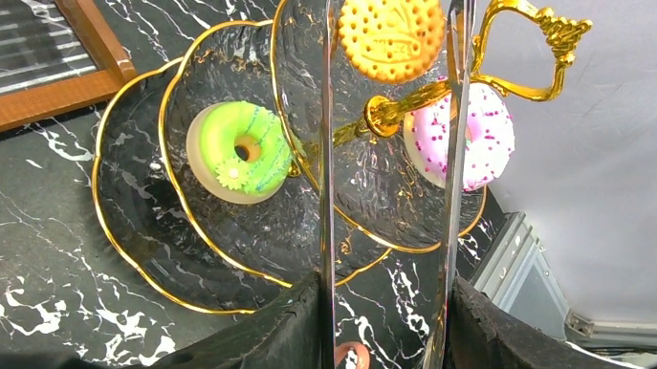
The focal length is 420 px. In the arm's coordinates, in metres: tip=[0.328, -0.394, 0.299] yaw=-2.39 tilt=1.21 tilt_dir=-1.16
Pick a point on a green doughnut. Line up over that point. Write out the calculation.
Green doughnut: at (238, 151)
Going straight down, the gripper lands at: (168, 302)
Offset right in the image ~ -0.006 m (measured in the arm's xy plane; from this camera angle, the point appears right of the landing spot)
Offset up in the image ~ 0.090 m
Image right, in the arm's axes = (cos(yaw), sin(yaw)) = (cos(-2.39), sin(-2.39)) = (-0.731, -0.683)
Image up, in the arm's axes = (-sin(yaw), cos(yaw)) = (0.683, -0.731)
Move = offset right * image right + offset up * image up = -0.006 * (-0.731, -0.683) + 0.090 * (0.683, -0.731) = (0.066, -0.062) m
Target = tip + move = (0.328, -0.394) + (0.066, -0.062) = (0.394, -0.456) m
Distance to move = sqrt(0.066**2 + (-0.062)**2) = 0.091 m
Lined up before moving (within 0.02 m)? 0.091 >= 0.02, so no
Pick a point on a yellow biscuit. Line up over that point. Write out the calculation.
Yellow biscuit: at (390, 37)
Going straight down, the gripper lands at: (168, 302)
Offset right in the image ~ -0.013 m (measured in the arm's xy plane; from this camera angle, the point appears right of the landing spot)
Offset up in the image ~ 0.085 m
Image right, in the arm's axes = (cos(yaw), sin(yaw)) = (cos(-2.39), sin(-2.39)) = (-0.731, -0.683)
Image up, in the arm's axes = (-sin(yaw), cos(yaw)) = (0.683, -0.731)
Move = offset right * image right + offset up * image up = -0.013 * (-0.731, -0.683) + 0.085 * (0.683, -0.731) = (0.068, -0.053) m
Target = tip + move = (0.328, -0.394) + (0.068, -0.053) = (0.396, -0.447) m
Distance to move = sqrt(0.068**2 + (-0.053)**2) = 0.086 m
Lined up before moving (within 0.02 m)? 0.086 >= 0.02, so no
